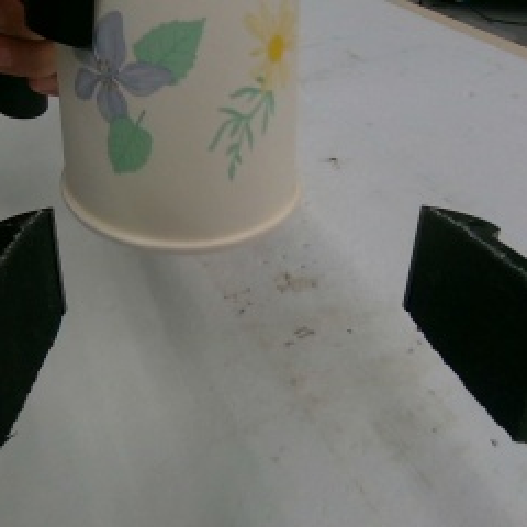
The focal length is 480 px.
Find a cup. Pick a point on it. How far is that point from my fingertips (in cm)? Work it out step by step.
Where the fingertips would meet: at (234, 290), depth ~ 11.2 cm
Cup: at (178, 91), depth ~ 10.0 cm
Ahead = object depth - fingertip depth = 10.0 - 11.2 = -1.2 cm
Right of the fingertips ~ -1.3 cm
Down from the fingertips ~ -4.2 cm
Total distance = sqrt(ahead**2 + right**2 + down**2) = sqrt((-1.2)**2 + (-1.3)**2 + (-4.2)**2) = 4.6 cm
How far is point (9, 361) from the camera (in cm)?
8.5
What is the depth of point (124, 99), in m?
0.103
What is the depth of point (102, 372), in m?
0.208
